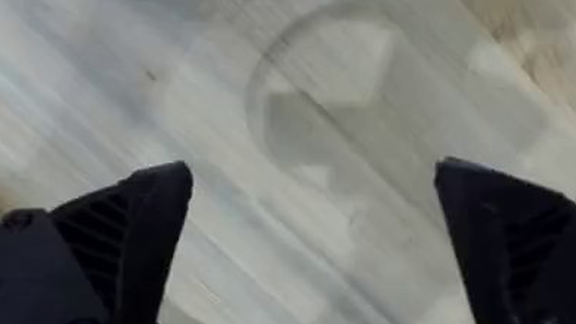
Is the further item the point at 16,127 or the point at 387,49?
the point at 16,127

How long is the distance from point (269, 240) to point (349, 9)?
204 millimetres

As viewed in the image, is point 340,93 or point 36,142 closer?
point 340,93

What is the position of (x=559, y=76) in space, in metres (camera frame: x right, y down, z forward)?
(0.207, -0.066, 0.403)

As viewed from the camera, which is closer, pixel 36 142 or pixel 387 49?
pixel 387 49

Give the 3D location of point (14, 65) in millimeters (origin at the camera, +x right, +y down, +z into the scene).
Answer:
(-220, -78, 441)

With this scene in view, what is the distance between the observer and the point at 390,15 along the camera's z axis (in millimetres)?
401

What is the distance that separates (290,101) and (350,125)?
5.2 centimetres

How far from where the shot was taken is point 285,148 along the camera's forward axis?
44.2cm

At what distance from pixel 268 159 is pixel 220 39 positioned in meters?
0.103

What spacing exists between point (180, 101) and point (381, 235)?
0.658ft

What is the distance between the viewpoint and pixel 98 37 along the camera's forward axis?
42.8 centimetres

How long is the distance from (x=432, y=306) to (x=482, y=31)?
23.8 centimetres

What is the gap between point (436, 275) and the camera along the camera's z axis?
0.464 meters

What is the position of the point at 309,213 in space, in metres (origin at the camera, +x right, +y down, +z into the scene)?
(0.018, 0.043, 0.457)

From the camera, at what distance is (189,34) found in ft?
1.379

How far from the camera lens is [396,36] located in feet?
1.330

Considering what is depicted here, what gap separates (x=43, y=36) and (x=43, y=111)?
0.062 meters

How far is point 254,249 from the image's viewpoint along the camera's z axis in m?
0.472

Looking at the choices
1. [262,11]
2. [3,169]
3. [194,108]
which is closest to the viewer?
[262,11]

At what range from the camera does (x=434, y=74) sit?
0.411 metres

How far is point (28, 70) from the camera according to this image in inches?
17.39

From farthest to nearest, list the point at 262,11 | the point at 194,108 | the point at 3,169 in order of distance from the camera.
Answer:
the point at 3,169, the point at 194,108, the point at 262,11
